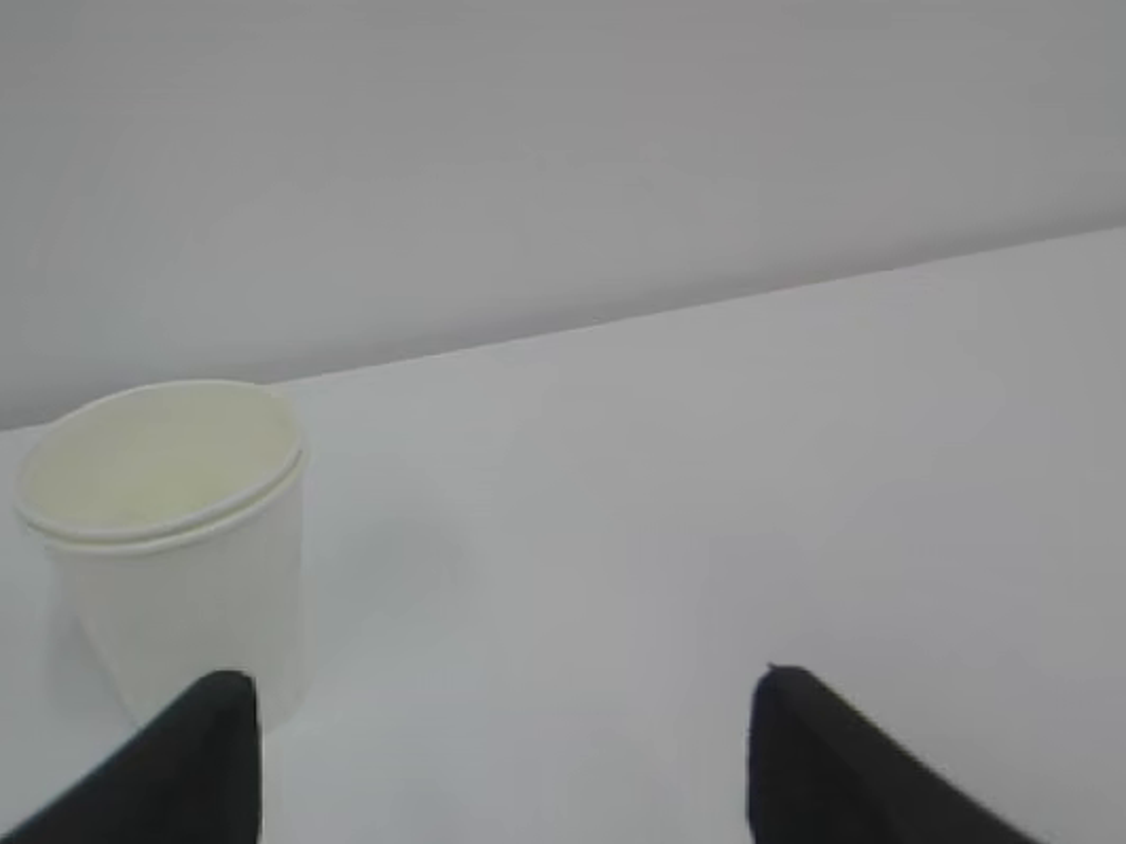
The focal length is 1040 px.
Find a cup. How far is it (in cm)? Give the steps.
Pixel: (170, 542)
Edge pixels: (47, 546), (299, 554)
Size in the image = √((299 - 47)² + (554 - 546)²) = 252 px
Physical size ≈ 6.0 cm
Distance from the camera = focal length · physical size / size in the image = 1040 · 6.0 / 252 = 24.8 cm
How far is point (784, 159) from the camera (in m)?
0.503
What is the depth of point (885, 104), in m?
0.502
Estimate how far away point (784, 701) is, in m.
0.107
